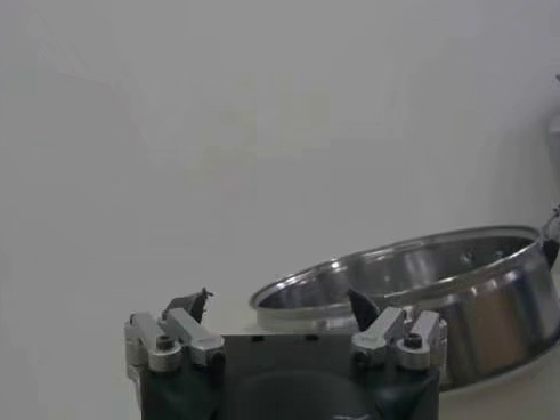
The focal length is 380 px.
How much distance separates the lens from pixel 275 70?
2.469 ft

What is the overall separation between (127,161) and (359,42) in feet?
1.812

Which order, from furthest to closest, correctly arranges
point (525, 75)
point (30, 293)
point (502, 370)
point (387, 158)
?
point (525, 75) > point (387, 158) > point (30, 293) > point (502, 370)

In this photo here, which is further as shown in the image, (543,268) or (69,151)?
(69,151)

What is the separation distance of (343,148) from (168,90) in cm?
37.0

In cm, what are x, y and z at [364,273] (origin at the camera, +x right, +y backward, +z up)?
(11.5, -52.6, -8.7)

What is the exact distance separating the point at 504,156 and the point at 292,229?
1.933 ft

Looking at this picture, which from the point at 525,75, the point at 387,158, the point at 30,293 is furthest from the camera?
the point at 525,75

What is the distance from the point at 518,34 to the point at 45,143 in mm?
1139

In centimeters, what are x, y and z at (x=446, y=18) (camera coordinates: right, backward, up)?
(39.7, -93.0, 45.7)

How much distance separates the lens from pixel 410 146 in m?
0.863

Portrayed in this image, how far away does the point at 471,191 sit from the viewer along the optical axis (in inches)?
35.67

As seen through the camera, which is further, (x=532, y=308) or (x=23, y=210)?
(x=23, y=210)

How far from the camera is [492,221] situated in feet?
2.996

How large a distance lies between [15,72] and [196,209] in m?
0.371

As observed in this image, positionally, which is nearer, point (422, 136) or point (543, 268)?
point (543, 268)

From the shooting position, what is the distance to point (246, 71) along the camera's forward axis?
0.730 m

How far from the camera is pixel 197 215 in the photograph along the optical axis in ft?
2.219

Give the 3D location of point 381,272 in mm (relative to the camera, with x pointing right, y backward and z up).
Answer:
(139, -527, -86)

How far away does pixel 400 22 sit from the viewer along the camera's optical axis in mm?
877

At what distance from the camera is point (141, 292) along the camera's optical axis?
63.2 cm

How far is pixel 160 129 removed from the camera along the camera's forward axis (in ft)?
2.179

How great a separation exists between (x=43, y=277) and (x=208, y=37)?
20.29 inches
